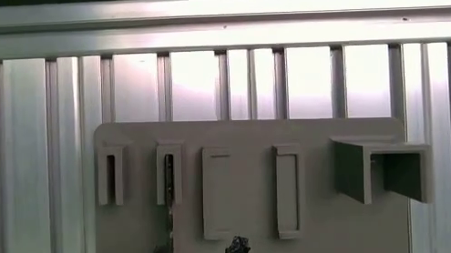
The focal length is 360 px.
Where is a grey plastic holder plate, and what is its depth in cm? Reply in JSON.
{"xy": [260, 179], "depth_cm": 24.0}
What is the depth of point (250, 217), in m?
0.240
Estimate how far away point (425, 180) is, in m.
0.201
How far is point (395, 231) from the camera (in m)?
0.239
